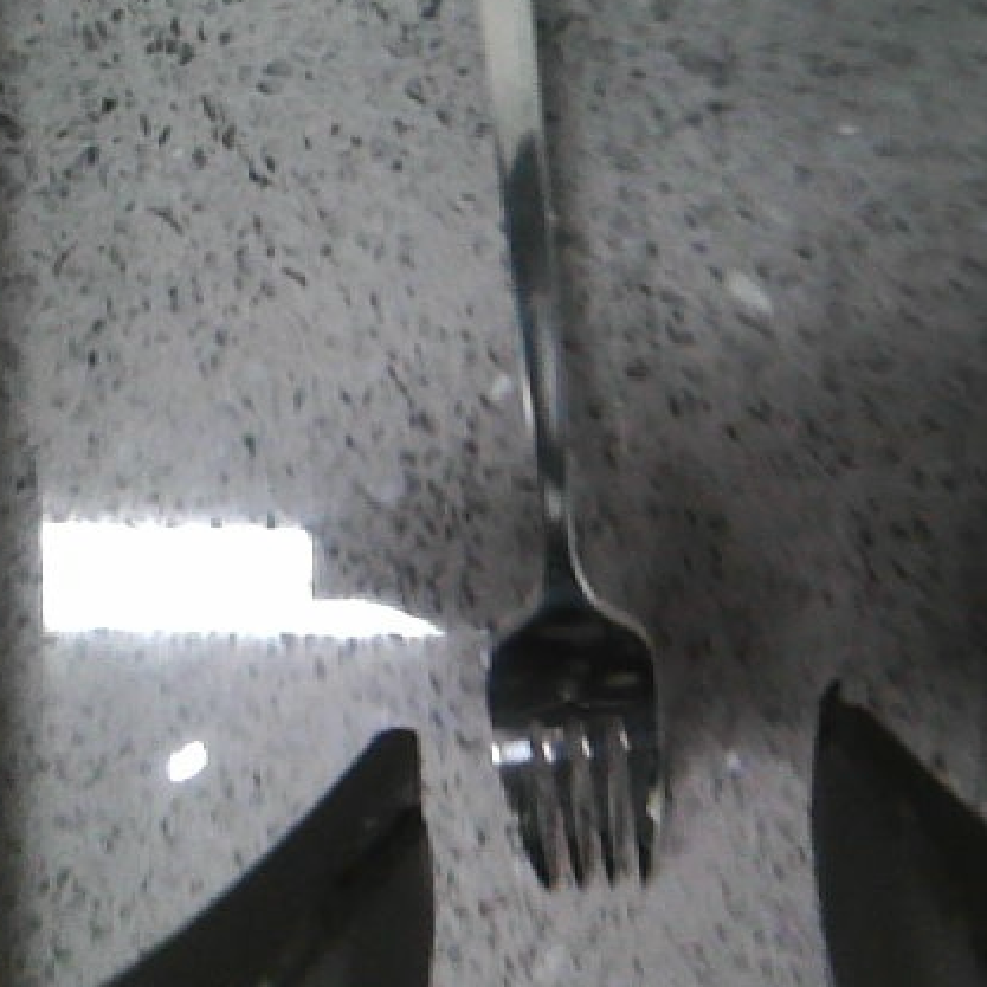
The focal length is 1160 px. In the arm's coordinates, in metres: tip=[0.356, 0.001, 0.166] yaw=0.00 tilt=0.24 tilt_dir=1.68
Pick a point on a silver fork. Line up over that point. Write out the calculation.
Silver fork: at (562, 656)
Spot straight below the gripper: (635, 666)
Error right in the image ≈ -0.011 m
Error up in the image ≈ 0.002 m
Image right, in the arm's axes = (cos(yaw), sin(yaw)) = (cos(0.00), sin(0.00)) = (1.000, 0.000)
Image up, in the arm's axes = (-sin(yaw), cos(yaw)) = (0.000, 1.000)
Move = error right * image right + error up * image up = -0.011 * (1.000, 0.000) + 0.002 * (0.000, 1.000) = (-0.011, 0.002) m
Goal = tip + move = (0.356, 0.001) + (-0.011, 0.002) = (0.345, 0.003) m
Length of the move = sqrt((-0.011)^2 + 0.002^2) = 0.011 m
Lined up to begin with (within 0.02 m)? 0.011 < 0.02, so yes
